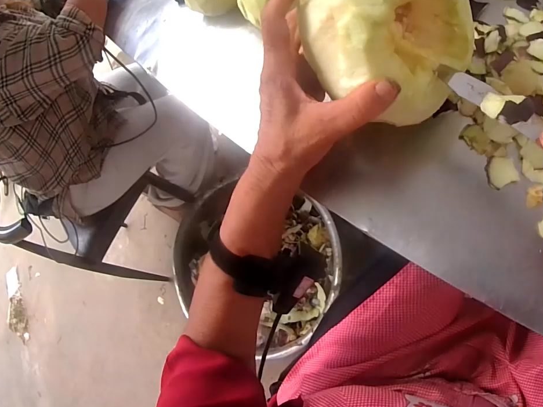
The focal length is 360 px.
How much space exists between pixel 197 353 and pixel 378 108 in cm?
25.1

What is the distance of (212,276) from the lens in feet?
0.997

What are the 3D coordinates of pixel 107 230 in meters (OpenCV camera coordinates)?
(-0.494, 0.089, 0.976)

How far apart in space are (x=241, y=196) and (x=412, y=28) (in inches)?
7.00

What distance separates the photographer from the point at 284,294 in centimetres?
33.3

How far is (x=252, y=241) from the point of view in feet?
0.931

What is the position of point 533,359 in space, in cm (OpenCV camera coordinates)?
(30.1, 21.3, 32.9)

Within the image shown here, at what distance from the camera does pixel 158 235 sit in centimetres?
144.9

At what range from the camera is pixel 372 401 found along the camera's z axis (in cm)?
29.2

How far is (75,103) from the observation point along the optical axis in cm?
68.4

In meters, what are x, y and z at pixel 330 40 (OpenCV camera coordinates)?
(0.034, -0.105, 0.212)

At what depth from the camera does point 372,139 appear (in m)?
0.292

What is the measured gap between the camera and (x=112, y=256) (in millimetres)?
1531

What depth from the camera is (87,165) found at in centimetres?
80.6

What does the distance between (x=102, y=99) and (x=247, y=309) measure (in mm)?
756
